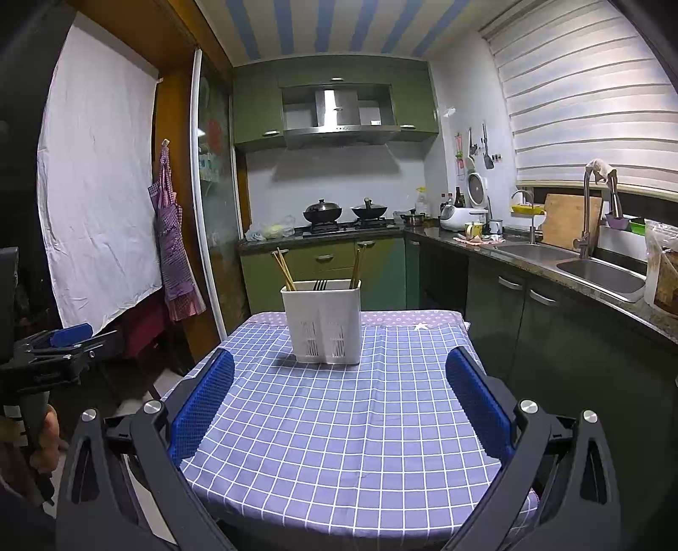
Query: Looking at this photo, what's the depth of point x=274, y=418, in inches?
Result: 14.4 inches
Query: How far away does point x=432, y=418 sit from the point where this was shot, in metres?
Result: 0.333 metres
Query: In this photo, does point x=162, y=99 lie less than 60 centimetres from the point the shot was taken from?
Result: no
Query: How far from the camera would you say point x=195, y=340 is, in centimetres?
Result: 149.3 centimetres
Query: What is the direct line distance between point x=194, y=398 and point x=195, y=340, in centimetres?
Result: 169.9 centimetres
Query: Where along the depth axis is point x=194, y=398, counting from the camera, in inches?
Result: 3.1 inches
